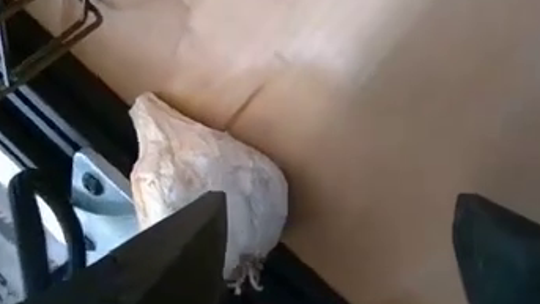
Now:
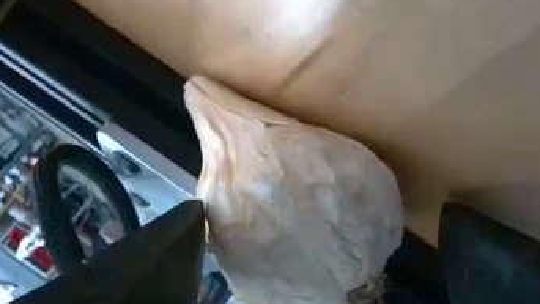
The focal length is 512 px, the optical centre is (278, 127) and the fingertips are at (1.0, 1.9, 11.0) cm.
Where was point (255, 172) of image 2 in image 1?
[197, 151]
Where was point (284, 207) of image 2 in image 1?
[213, 176]
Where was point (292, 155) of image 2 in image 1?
[225, 147]
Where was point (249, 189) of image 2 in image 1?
[190, 160]
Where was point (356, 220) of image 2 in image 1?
[261, 197]
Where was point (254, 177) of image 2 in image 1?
[195, 153]
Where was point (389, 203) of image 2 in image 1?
[282, 199]
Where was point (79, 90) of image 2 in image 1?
[71, 123]
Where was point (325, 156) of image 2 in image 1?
[248, 154]
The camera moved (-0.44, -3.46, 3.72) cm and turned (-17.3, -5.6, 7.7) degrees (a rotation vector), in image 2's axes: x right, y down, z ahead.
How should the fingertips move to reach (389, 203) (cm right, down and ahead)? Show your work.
Match in image 1: (282, 199)
Lens distortion: small
Without the rotation = (282, 199) rotated by (17.3, 5.6, -7.7) degrees = (332, 39)
Disparity in y = 39 - 203 = -164 px
Pixels from centre = 39 - 127 = -88 px
Depth = (focal length * move down - pixels from centre * move ahead) / disparity = (512 * (-3.46) - (-88) * 3.72) / (-164) = (-1771.52 - (-327.36)) / (-164) = -1444.16 / (-164) = 8.8 cm
Right of the camera = (x - centre x) * depth / focal length = (389 - 278) * 8.8 / 512 = 1.9 cm
Down from the camera = (y - centre y) * depth / focal length = (203 - 127) * 8.8 / 512 = 1.3 cm
Offset = (right, down, depth) - fingertips = (1.9, 1.3, 8.8) - (1.0, 1.9, 11.0) = (0.9, -0.6, -2.2) cm
Between the fingers? maybe
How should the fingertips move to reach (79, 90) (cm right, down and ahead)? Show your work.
Match in image 1: (71, 123)
Lens distortion: small
Without the rotation = (71, 123) rotated by (17.3, 5.6, -7.7) degrees = (111, -8)
Disparity in y = -8 - 90 = -98 px
Pixels from centre = -8 - 127 = -135 px
Depth = (focal length * move down - pixels from centre * move ahead) / disparity = (512 * (-3.46) - (-135) * 3.72) / (-98) = (-1771.52 - (-502.2)) / (-98) = -1269.32 / (-98) = 13.0 cm
Right of the camera = (x - centre x) * depth / focal length = (79 - 278) * 13.0 / 512 = -5.1 cm
Down from the camera = (y - centre y) * depth / focal length = (90 - 127) * 13.0 / 512 = -0.9 cm
Offset = (right, down, depth) - fingertips = (-5.1, -0.9, 13.0) - (1.0, 1.9, 11.0) = (-6.1, -2.8, 2.0) cm
Between the fingers? no
